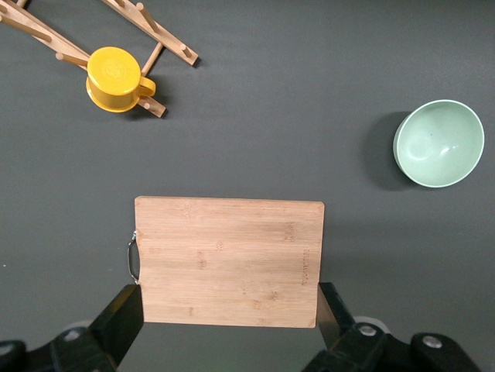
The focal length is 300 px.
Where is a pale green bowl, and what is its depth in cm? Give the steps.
Location: (438, 141)
Edge pixels: (410, 113), (469, 172)
Size in the image = sqrt((469 - 410)^2 + (172 - 113)^2) = 83 px
Actual size: about 12.9 cm
Distance from the camera = focal length * actual size / size in the image = 300 * 12.9 / 83 = 46.6 cm
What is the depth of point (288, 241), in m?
0.528
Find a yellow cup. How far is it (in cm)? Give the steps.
Location: (116, 84)
Edge pixels: (93, 54), (134, 106)
Size in the image = sqrt((134 - 93)^2 + (106 - 54)^2) = 66 px
Actual size: about 9.0 cm
Distance from the camera = focal length * actual size / size in the image = 300 * 9.0 / 66 = 40.9 cm
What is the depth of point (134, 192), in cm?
53.0
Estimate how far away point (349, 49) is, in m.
0.488
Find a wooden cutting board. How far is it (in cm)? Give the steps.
Location: (224, 261)
Edge pixels: (140, 259), (320, 265)
Size in the image = sqrt((320 - 140)^2 + (265 - 259)^2) = 180 px
Actual size: about 32.4 cm
Distance from the camera = focal length * actual size / size in the image = 300 * 32.4 / 180 = 54.0 cm
